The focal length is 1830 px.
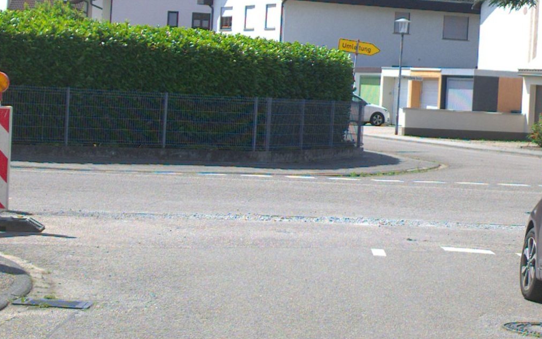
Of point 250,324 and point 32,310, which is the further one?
point 32,310

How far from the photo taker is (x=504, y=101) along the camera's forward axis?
73.1m

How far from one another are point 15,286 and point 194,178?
14.3 m

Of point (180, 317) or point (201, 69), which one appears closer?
point (180, 317)

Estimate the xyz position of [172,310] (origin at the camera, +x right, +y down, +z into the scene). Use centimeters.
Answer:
(-69, 98, 1289)

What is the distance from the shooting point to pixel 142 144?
114 ft

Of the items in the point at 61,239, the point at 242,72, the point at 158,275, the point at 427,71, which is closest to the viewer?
the point at 158,275

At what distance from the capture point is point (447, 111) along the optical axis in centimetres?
6768

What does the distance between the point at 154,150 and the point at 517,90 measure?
41.0 meters

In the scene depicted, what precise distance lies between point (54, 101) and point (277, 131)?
18.5ft

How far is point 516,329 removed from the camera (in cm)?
1245

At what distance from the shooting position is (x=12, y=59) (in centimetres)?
3262

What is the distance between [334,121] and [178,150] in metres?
6.11

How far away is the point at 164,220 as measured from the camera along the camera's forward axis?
19.9m

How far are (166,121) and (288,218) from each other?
13.9 m

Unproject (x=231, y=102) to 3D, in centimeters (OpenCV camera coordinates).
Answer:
(-78, -129, 3572)

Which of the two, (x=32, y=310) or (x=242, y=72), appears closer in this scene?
(x=32, y=310)

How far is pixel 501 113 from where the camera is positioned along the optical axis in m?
68.4

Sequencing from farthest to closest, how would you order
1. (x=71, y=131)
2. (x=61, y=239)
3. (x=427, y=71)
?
(x=427, y=71) → (x=71, y=131) → (x=61, y=239)

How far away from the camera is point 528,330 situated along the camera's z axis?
12443 mm

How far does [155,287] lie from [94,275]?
35.4 inches

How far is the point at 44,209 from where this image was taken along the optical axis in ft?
67.0

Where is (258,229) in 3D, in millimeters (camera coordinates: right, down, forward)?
(-133, 635, 19532)
